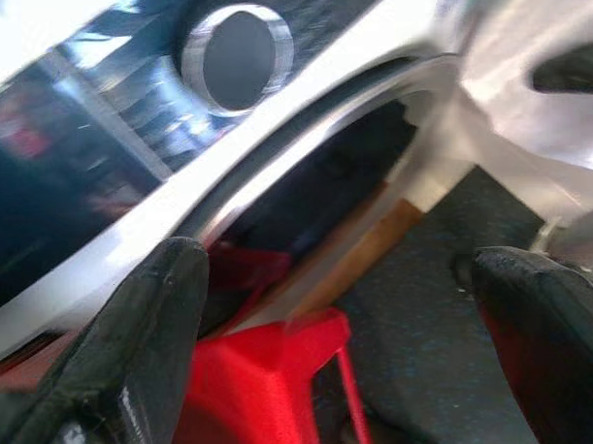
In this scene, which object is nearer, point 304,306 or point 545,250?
point 545,250

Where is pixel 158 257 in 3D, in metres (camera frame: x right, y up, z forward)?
(-0.029, -0.007, 0.084)

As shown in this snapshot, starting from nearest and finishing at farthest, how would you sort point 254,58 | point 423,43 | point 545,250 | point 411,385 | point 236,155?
point 254,58 → point 236,155 → point 423,43 → point 545,250 → point 411,385

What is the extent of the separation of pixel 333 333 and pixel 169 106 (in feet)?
1.455

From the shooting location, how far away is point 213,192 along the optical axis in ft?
0.820

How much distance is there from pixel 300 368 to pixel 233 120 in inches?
9.08

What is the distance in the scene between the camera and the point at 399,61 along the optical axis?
29.5 centimetres

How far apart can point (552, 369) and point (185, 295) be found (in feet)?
0.229

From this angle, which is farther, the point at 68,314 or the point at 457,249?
the point at 457,249

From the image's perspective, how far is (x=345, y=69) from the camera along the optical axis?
0.257 m

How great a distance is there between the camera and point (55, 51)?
0.481ft

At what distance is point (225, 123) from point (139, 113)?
49mm

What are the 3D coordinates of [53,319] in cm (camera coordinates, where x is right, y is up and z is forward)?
(-14.1, -5.7, 23.1)

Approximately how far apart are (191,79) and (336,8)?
9.6 cm

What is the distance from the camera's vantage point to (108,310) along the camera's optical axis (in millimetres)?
68

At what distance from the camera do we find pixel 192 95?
19.1cm

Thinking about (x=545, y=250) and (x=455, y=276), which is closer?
(x=545, y=250)

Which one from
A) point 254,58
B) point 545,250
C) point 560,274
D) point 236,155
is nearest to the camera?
point 560,274

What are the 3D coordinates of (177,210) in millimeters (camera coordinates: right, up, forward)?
(-72, 7, 237)

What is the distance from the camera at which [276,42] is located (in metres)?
0.206

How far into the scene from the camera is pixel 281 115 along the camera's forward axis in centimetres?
24.5

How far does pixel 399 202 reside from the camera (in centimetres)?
84.3

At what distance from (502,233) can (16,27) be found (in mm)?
774
